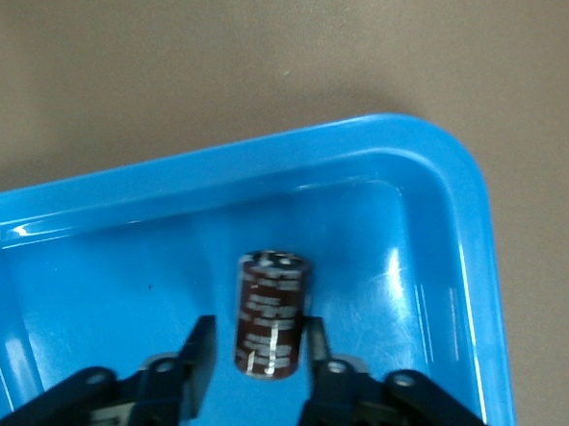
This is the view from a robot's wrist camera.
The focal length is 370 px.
larger camera distance the dark capacitor @ (271, 313) or pixel (4, 56)	pixel (4, 56)
larger camera distance pixel (364, 129) or pixel (223, 223)	pixel (223, 223)
depth to pixel (215, 189)	14.3 cm
